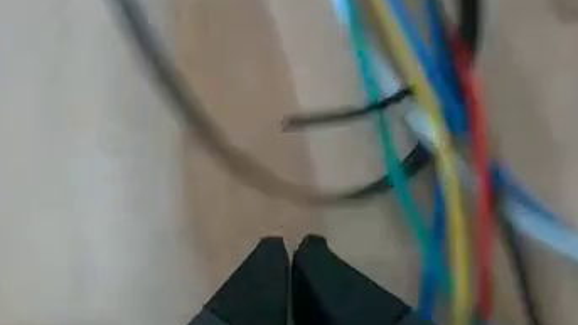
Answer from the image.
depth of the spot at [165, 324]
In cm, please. 10.4 centimeters
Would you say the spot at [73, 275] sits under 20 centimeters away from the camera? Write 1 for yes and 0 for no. 1
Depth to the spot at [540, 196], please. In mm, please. 127 millimeters
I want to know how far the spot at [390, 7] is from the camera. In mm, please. 150 millimeters
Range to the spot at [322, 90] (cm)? 13.5 centimeters
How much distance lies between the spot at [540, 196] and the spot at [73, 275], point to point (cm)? 10.2 centimeters
